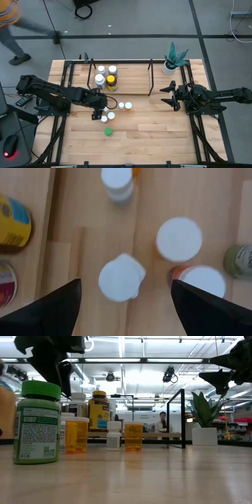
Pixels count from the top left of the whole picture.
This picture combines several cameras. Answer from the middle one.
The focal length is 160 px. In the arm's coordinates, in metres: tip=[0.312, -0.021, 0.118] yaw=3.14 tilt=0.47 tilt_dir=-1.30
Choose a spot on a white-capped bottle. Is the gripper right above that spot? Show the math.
White-capped bottle: at (121, 277)
Spot straight below the gripper: (132, 284)
Error right in the picture ≈ -0.010 m
Error up in the picture ≈ 0.007 m
Picture right, in the arm's axes = (cos(yaw), sin(yaw)) = (cos(3.14), sin(3.14)) = (-1.000, 0.002)
Picture up, in the arm's axes = (-sin(yaw), cos(yaw)) = (-0.002, -1.000)
Move = error right × picture right + error up × picture up = -0.010 × (-1.000, 0.002) + 0.007 × (-0.002, -1.000) = (0.010, -0.007) m
Goal = tip + move = (0.312, -0.021) + (0.010, -0.007) = (0.322, -0.028) m
Distance to move = √(0.010² + (-0.007)²) = 0.012 m
Lined up (within 0.02 m)? 0.012 < 0.02, so yes
